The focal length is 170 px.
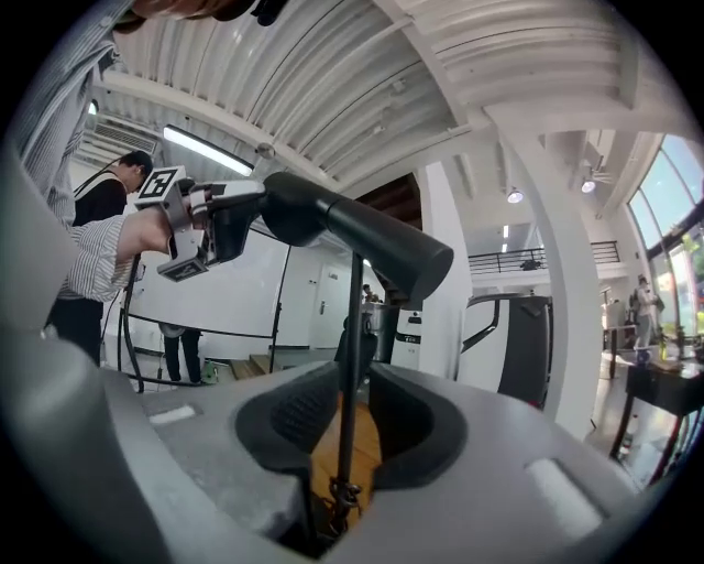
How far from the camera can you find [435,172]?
5.512 ft

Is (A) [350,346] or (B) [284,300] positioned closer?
(A) [350,346]

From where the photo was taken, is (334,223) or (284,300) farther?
(284,300)

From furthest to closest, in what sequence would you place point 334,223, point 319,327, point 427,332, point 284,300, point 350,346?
point 319,327, point 284,300, point 427,332, point 334,223, point 350,346

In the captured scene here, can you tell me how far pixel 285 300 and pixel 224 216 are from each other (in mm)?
3322

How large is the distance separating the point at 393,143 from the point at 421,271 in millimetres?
2009

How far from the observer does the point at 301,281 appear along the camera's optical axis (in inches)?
140.14

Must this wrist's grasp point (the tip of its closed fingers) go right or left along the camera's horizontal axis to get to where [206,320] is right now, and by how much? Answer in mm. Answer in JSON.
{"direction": "left", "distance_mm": 1110}

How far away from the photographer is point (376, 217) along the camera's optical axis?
12.8 cm

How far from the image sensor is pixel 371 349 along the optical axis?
99.5 cm

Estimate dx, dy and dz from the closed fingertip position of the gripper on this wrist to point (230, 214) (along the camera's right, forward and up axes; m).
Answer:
(-0.169, 0.090, 0.149)

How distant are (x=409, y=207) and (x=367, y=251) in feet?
7.225

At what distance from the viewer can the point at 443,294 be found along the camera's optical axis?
4.235 feet

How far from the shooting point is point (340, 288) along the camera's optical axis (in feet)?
14.271

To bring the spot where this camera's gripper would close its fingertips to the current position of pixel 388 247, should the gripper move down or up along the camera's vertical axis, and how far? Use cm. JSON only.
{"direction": "up", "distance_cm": 7.6}

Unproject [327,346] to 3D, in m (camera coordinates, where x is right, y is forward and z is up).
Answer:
(-0.651, 3.911, -1.597)

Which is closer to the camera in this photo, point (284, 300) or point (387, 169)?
point (387, 169)

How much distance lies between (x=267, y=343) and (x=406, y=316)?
2.566 metres

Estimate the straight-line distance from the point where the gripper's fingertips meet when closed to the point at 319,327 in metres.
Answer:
3.935

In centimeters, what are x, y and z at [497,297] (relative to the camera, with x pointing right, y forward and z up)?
(105.5, 99.1, -12.0)

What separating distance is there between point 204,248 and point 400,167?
188.1cm

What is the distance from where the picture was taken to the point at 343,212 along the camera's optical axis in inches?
5.92

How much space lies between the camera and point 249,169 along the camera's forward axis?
1514 millimetres

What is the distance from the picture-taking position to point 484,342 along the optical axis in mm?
979

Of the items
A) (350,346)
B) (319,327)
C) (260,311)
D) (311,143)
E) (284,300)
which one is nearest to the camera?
(350,346)

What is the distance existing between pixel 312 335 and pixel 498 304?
138.12 inches

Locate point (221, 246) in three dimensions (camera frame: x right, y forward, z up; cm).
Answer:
(-20.3, 21.3, 5.4)
